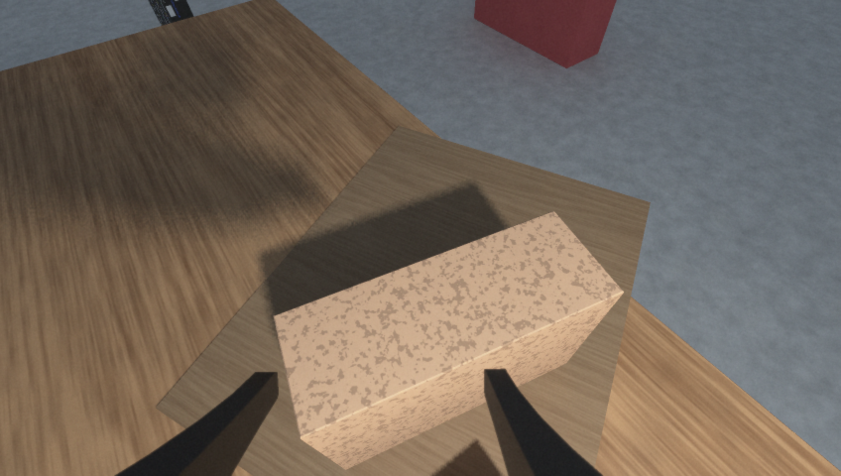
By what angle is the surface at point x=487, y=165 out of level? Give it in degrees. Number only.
0
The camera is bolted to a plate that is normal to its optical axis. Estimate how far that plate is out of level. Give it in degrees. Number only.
37
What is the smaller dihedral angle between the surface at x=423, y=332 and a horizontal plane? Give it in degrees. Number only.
0
